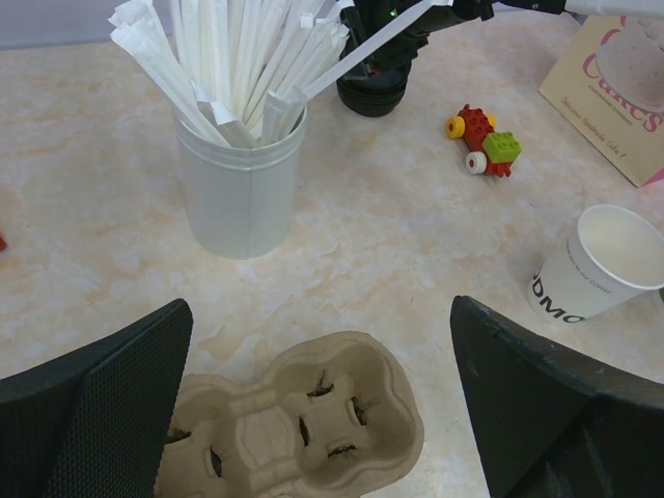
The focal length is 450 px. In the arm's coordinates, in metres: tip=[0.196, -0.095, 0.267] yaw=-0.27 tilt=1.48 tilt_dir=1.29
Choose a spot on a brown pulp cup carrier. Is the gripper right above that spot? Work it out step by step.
Brown pulp cup carrier: pixel (311, 433)
Where the gripper would land: (283, 430)
Offset right in the image ~ 0.024 m
Offset up in the image ~ 0.008 m
Image right, in the arm's axes = (cos(yaw), sin(yaw)) = (cos(-0.27), sin(-0.27)) = (0.964, -0.267)
Image up, in the arm's axes = (-sin(yaw), cos(yaw)) = (0.267, 0.964)
Move = offset right * image right + offset up * image up = 0.024 * (0.964, -0.267) + 0.008 * (0.267, 0.964) = (0.025, 0.001) m
Target = tip + move = (0.196, -0.095) + (0.025, 0.001) = (0.221, -0.094) m
Distance to move = sqrt(0.025**2 + 0.001**2) = 0.025 m
Lined up (within 0.02 m)? 0.025 >= 0.02, so no
